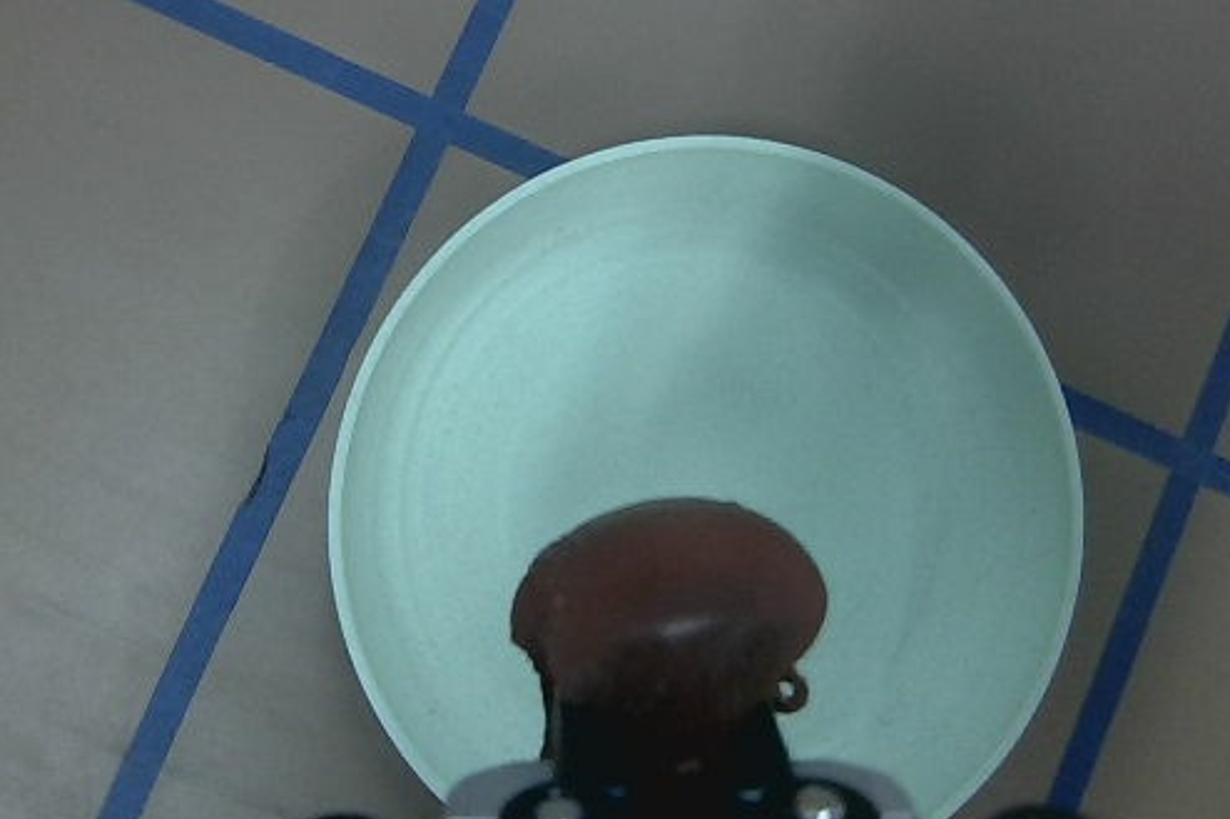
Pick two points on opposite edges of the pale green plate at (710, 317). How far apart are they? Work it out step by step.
Actual span: about 19.6 cm
Edges: (337, 450), (1080, 495)
Apparent span = sqrt((1080 - 337)^2 + (495 - 450)^2) = 744 px
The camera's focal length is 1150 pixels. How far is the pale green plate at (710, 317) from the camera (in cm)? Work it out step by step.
Distance = focal length * actual span / apparent span = 1150 * 19.6 / 744 = 30.3 cm
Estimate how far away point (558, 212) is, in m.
0.309
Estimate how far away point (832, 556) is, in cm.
32.4
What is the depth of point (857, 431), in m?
0.326
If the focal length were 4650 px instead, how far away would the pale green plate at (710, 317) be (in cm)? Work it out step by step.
Distance = focal length * actual span / apparent span = 4650 * 19.6 / 744 = 122.5 cm
